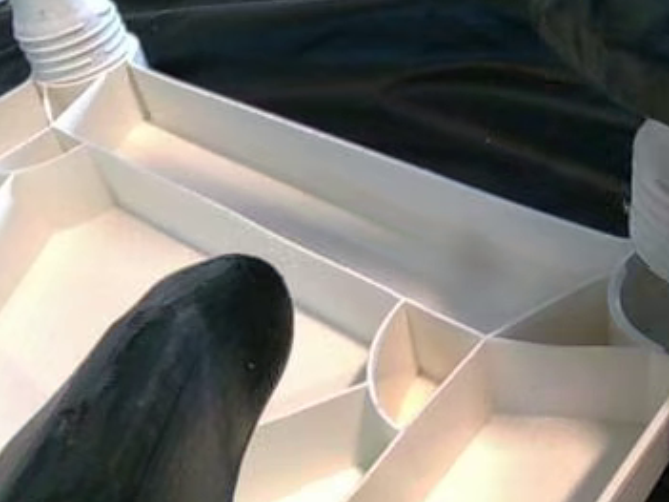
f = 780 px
How far back from the lens is the surface at (54,31)?
a: 26.5 centimetres b: 41.0 centimetres
Answer: b
How far back from the lens is the surface at (380,105)?
a: 22.5 centimetres b: 6.2 centimetres c: 42.7 centimetres d: 11.8 centimetres
Answer: c
How far back from the lens is the surface at (557,132)?
a: 36.1 centimetres b: 18.9 centimetres
Answer: a
How far back from the lens is the surface at (263,308)?
a: 13.5 centimetres b: 19.0 centimetres c: 9.6 centimetres
Answer: c
How far back from the lens is the surface at (67,27)?
a: 21.8 centimetres b: 6.2 centimetres c: 41.0 centimetres d: 11.6 centimetres
Answer: c
